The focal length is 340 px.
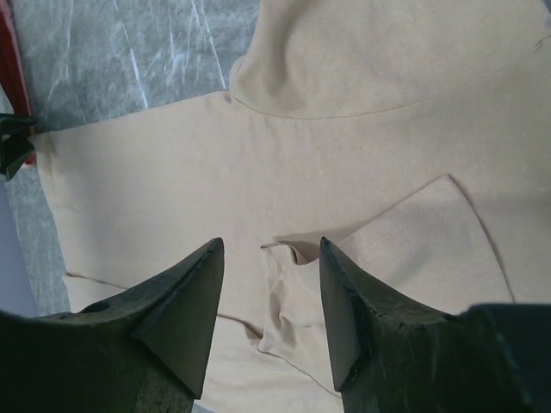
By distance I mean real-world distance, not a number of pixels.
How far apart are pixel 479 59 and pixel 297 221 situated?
0.520ft

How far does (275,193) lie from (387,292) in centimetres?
19.3

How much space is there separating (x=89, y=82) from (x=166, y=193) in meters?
0.176

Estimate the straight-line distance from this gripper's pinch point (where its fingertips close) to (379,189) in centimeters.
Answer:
10.8

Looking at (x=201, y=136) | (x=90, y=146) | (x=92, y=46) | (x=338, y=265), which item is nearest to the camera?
(x=338, y=265)

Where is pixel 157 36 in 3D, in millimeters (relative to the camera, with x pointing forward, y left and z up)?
(317, 117, 159)

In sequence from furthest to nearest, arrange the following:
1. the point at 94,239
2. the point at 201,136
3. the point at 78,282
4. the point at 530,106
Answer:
the point at 78,282 → the point at 94,239 → the point at 201,136 → the point at 530,106

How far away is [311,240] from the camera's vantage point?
26.5 cm

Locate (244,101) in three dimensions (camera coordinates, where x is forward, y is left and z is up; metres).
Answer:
(0.269, 0.030, 0.082)

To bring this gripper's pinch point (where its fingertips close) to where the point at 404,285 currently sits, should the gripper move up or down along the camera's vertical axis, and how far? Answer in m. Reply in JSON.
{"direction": "down", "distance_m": 0.036}

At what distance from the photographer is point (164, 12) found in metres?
0.306

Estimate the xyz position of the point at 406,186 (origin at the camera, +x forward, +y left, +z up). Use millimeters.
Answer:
(216, -79, 12)

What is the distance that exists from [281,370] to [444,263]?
0.602ft

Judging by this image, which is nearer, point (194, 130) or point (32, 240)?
point (194, 130)

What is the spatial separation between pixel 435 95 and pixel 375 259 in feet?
0.357

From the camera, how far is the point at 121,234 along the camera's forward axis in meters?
0.421

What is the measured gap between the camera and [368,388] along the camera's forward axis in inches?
2.66

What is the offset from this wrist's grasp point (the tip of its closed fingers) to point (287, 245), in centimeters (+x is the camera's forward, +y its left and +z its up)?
(11.4, -0.9, -1.3)

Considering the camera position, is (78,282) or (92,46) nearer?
(92,46)

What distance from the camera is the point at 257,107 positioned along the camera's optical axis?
0.262 meters

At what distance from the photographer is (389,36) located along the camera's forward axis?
20.4 centimetres

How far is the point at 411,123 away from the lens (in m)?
0.207

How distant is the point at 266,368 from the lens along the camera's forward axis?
321 mm

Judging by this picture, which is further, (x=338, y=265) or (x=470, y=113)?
(x=470, y=113)

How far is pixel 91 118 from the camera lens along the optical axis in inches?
16.05

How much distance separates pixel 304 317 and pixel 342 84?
0.180 metres

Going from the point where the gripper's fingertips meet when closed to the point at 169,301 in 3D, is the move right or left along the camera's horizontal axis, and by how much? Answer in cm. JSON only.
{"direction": "left", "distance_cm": 2.2}
